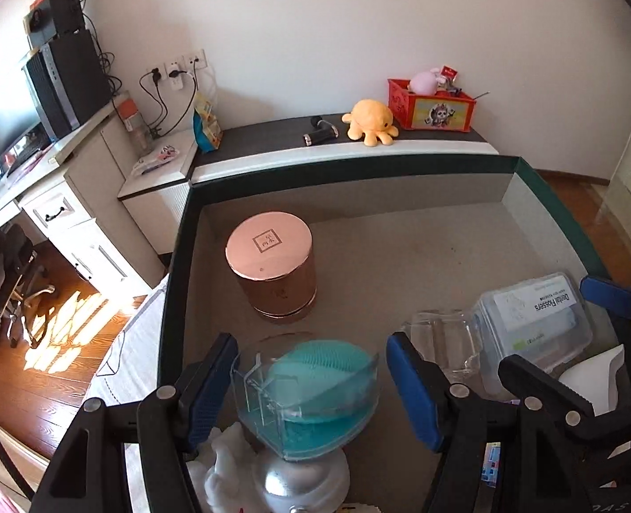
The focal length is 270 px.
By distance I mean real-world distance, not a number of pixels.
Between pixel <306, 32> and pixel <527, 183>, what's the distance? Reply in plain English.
The distance is about 1036 millimetres.
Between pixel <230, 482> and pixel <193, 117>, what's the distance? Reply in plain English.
The distance is about 1047 millimetres.
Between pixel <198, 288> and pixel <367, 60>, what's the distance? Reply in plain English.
The distance is about 1175 millimetres.
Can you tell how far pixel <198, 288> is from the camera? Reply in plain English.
It's about 153 millimetres away.
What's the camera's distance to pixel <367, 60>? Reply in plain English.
917 millimetres.
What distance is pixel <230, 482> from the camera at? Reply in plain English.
I'd estimate 75 millimetres.
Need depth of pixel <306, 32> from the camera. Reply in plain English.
798 millimetres.
